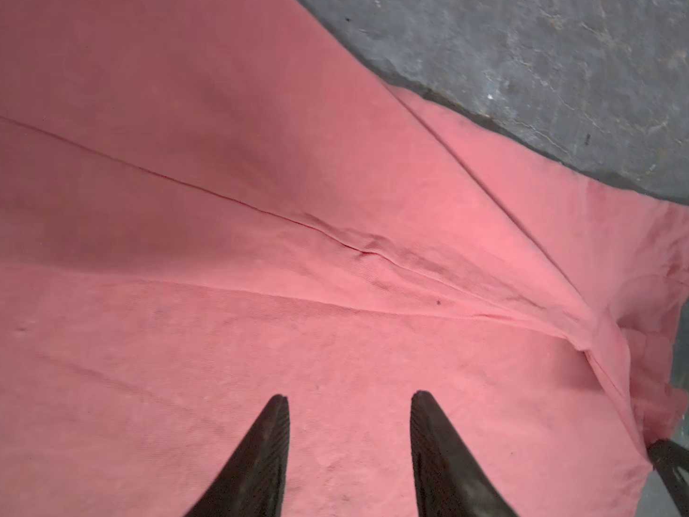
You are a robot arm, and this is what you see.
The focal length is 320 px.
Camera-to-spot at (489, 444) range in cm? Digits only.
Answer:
24.9
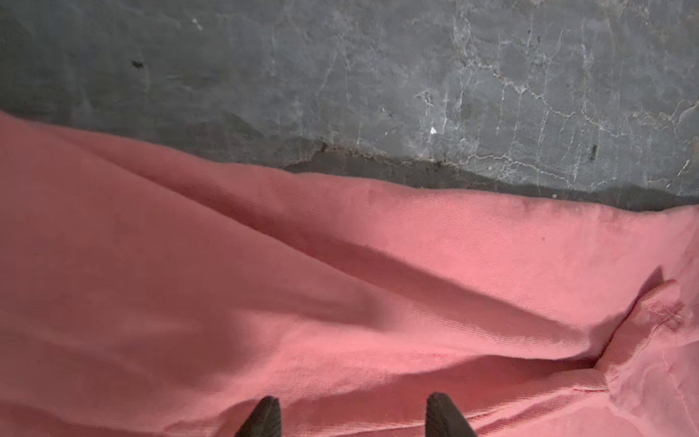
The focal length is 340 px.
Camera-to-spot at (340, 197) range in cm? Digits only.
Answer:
11.4
